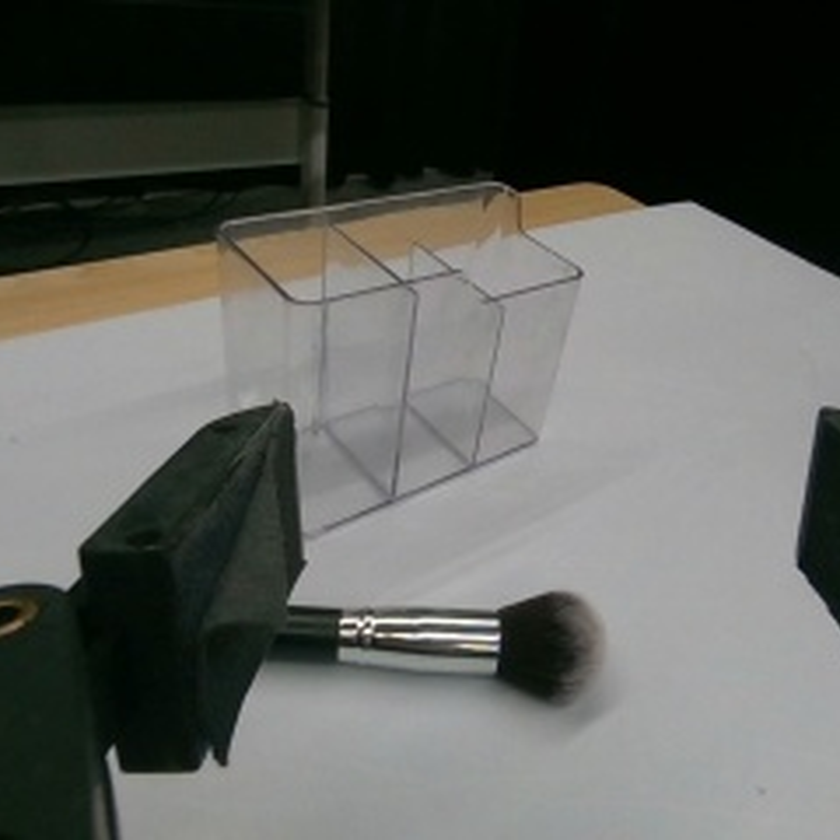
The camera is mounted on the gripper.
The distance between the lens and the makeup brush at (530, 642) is 24.1 cm.
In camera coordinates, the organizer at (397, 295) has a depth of 24.2 cm.
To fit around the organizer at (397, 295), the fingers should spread 13.2 cm.
